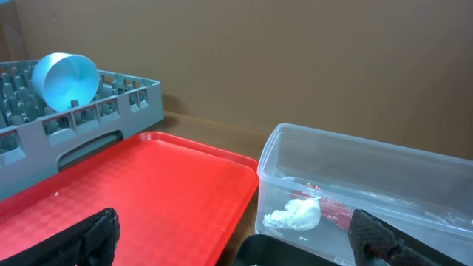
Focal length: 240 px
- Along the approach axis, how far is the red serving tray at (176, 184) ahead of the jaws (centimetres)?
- 25.7 centimetres
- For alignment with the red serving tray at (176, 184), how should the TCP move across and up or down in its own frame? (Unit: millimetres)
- left by 99 millimetres / down by 175 millimetres
